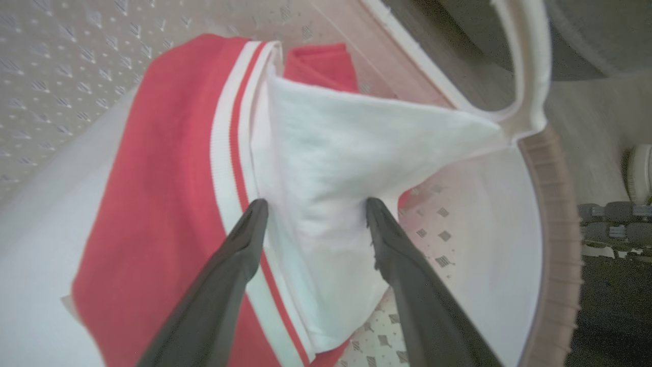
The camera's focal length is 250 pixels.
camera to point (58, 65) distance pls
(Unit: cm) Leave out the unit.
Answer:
10
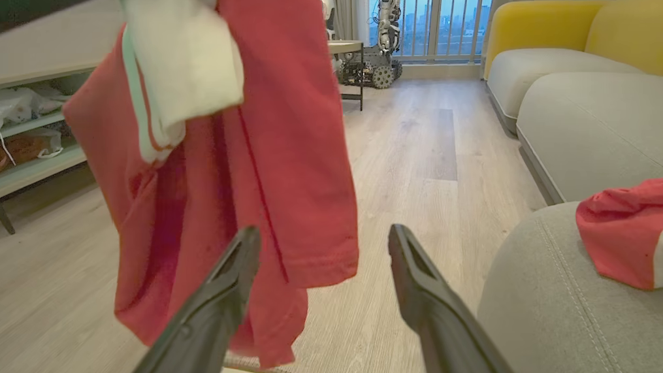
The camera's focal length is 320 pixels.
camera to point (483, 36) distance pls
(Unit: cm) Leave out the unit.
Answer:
334
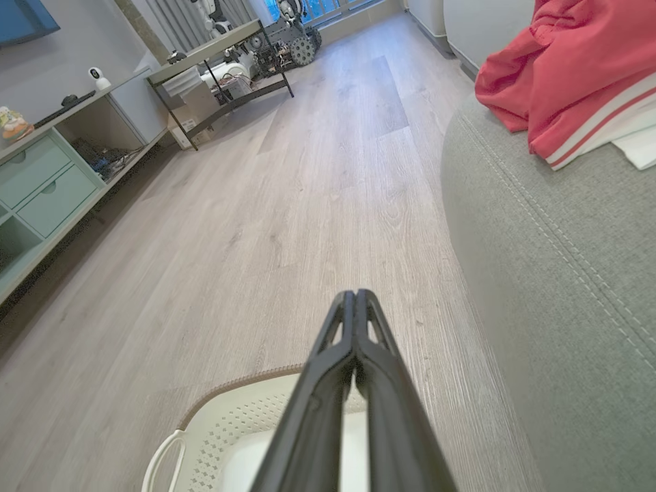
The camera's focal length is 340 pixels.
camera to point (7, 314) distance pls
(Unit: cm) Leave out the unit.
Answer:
157
